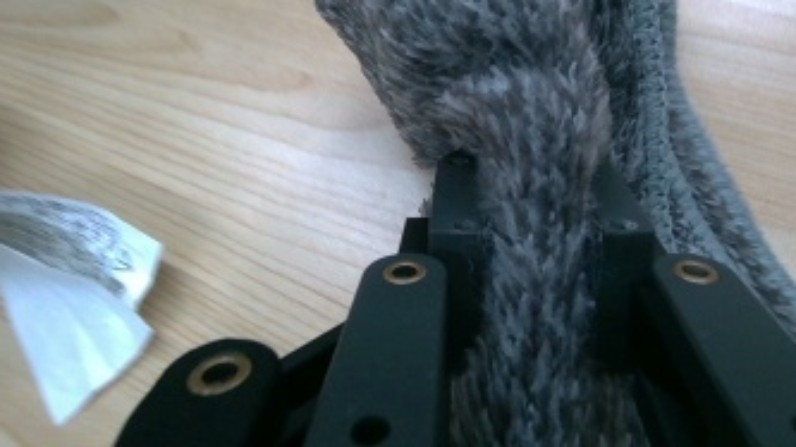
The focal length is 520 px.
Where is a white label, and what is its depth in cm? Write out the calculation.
Pixel: (53, 278)
Opposite edges: (8, 312), (158, 242)
Apparent size = √((158 - 8)² + (312 - 242)²) = 166 px
True size ≈ 4.2 cm
Depth = focal length × true size / apparent size = 520 × 4.2 / 166 = 13.2 cm
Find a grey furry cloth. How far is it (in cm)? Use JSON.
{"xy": [498, 27], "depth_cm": 7.8}
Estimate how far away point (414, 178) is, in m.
0.142
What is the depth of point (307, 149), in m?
0.150
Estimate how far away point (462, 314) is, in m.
0.075
